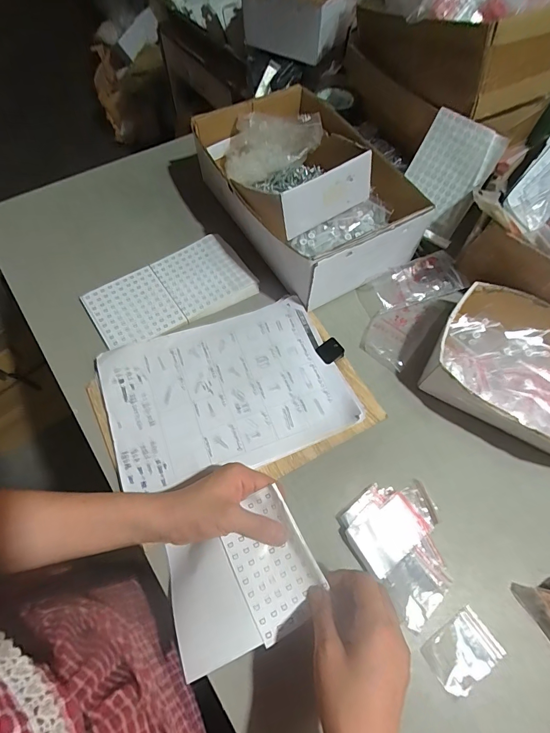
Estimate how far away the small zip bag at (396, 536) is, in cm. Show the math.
Opposite edges: (356, 560), (426, 492)
Actual span ≈ 10.7 cm
Span in pixels = sqrt((426 - 356)^2 + (560 - 492)^2) = 98 px
Focal length ≈ 370 px
Depth = focal length * actual span / span in pixels = 370 * 10.7 / 98 = 40.4 cm
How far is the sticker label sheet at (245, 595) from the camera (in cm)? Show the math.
Opposite edges: (177, 646), (321, 570)
Actual span ≈ 15.6 cm
Span in pixels = sqrt((321 - 177)^2 + (646 - 570)^2) = 163 px
Depth = focal length * actual span / span in pixels = 370 * 15.6 / 163 = 35.4 cm
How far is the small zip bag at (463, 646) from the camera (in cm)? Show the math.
Opposite edges: (436, 678), (489, 630)
Actual span ≈ 7.1 cm
Span in pixels = sqrt((489 - 436)^2 + (678 - 630)^2) = 72 px
Depth = focal length * actual span / span in pixels = 370 * 7.1 / 72 = 36.5 cm
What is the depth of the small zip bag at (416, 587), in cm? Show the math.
Opposite edges: (396, 612), (444, 564)
Actual span ≈ 7.2 cm
Span in pixels = sqrt((444 - 396)^2 + (612 - 564)^2) = 68 px
Depth = focal length * actual span / span in pixels = 370 * 7.2 / 68 = 39.2 cm
